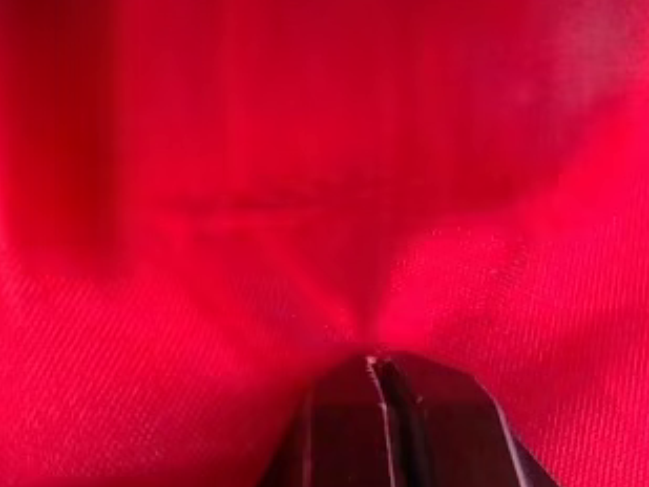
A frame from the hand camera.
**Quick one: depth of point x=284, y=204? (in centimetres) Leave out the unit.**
9.8

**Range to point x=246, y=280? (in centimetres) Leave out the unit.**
9.6

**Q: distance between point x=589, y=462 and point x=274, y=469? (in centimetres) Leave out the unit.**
4.1

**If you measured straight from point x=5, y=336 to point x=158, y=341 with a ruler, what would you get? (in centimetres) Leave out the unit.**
1.7

